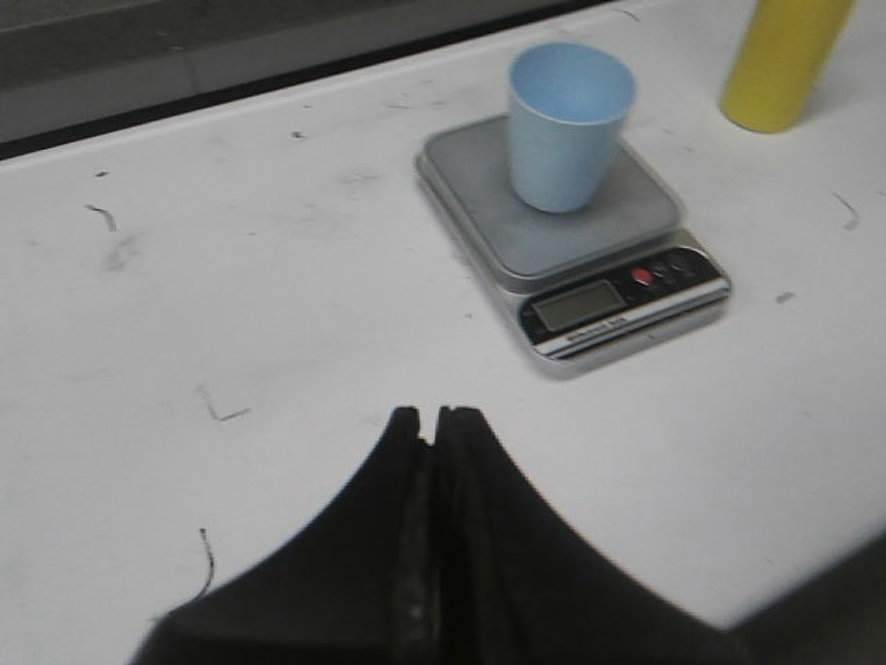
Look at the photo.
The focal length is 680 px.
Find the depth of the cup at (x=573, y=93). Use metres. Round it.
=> 0.44
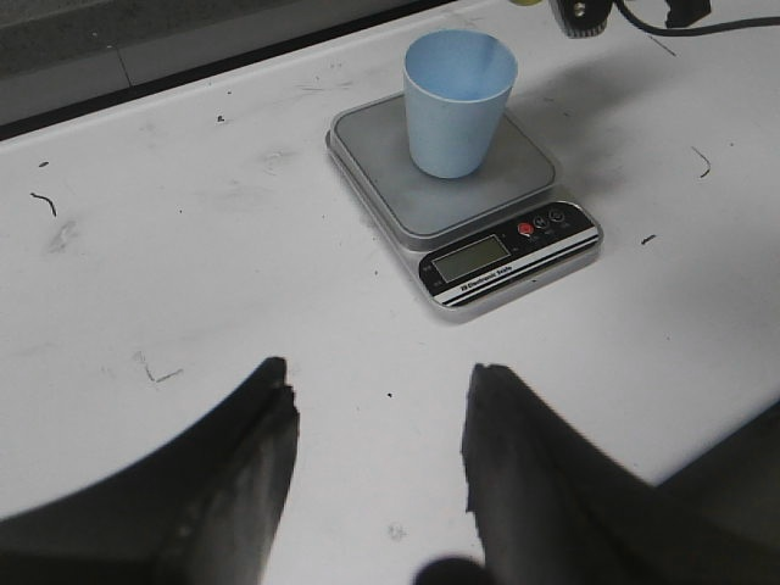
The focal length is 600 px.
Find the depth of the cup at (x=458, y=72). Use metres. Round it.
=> 0.43
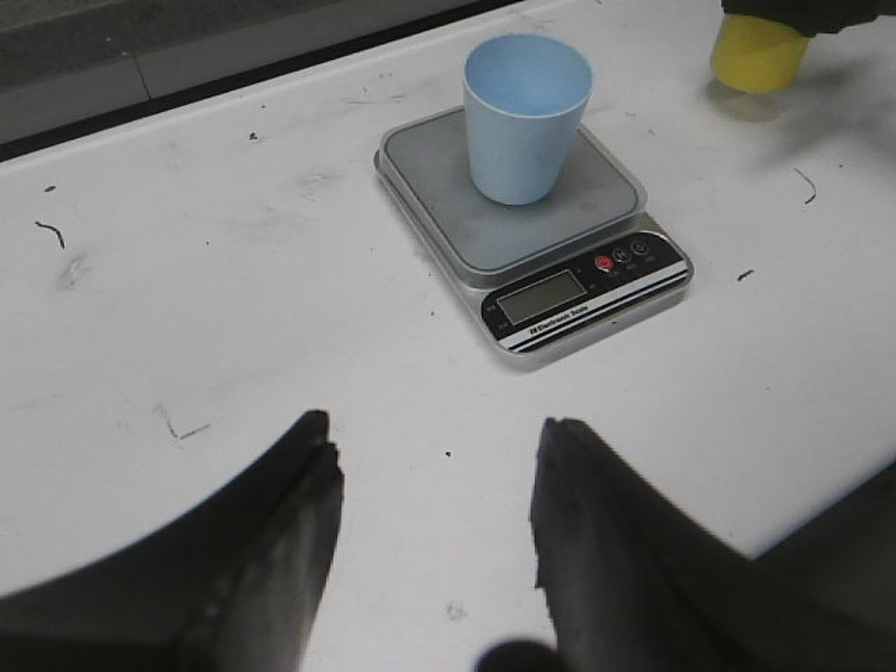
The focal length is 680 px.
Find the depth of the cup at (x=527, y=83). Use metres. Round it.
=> 0.43
